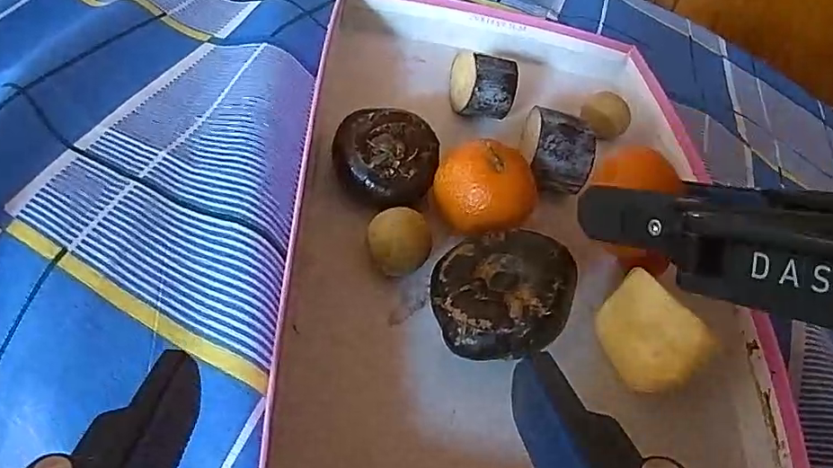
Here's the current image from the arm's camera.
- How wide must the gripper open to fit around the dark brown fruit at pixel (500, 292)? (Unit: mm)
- about 48 mm
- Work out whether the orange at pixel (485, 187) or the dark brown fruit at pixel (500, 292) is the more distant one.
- the orange
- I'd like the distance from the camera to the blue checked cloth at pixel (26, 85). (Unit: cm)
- about 22.1 cm
